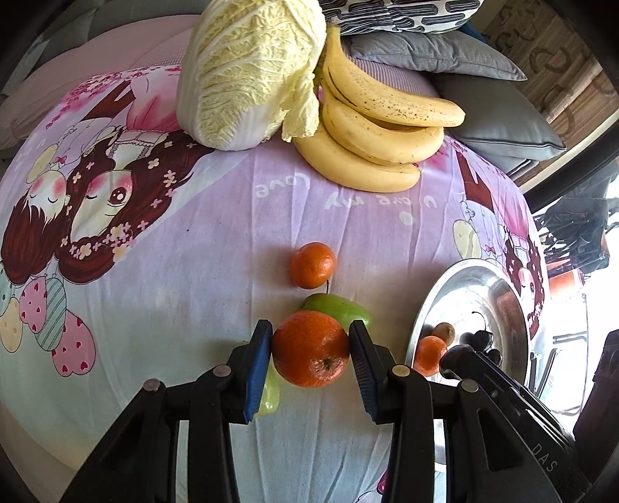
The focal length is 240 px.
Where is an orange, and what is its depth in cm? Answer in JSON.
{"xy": [310, 350], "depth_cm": 9.9}
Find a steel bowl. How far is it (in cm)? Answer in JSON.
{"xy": [471, 285], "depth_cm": 22.8}
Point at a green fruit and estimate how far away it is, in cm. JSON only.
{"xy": [336, 306], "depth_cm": 16.4}
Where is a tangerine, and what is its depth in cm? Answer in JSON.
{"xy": [430, 350], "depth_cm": 16.9}
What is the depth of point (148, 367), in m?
0.140
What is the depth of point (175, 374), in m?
0.144
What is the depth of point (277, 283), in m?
0.184
